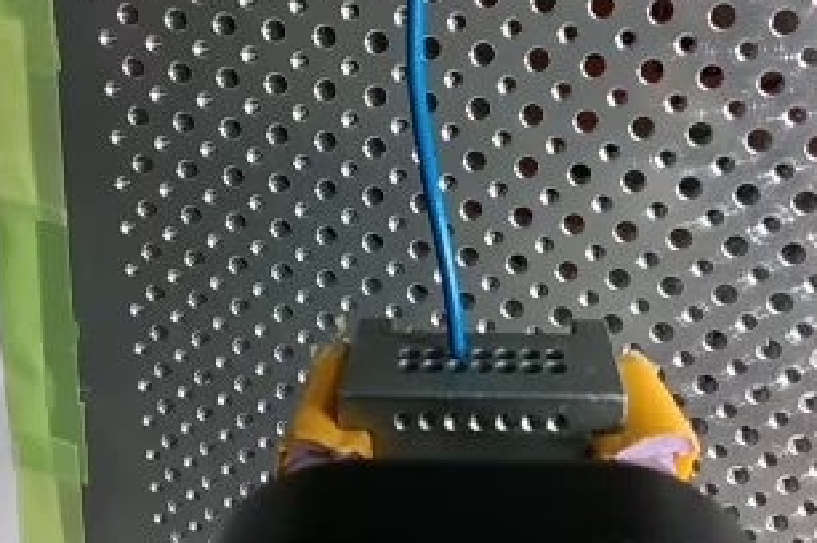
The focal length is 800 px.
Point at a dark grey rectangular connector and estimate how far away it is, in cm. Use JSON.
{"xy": [509, 403], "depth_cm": 11.1}
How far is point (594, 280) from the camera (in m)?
0.315
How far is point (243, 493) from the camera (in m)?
0.397
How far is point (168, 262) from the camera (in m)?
0.352
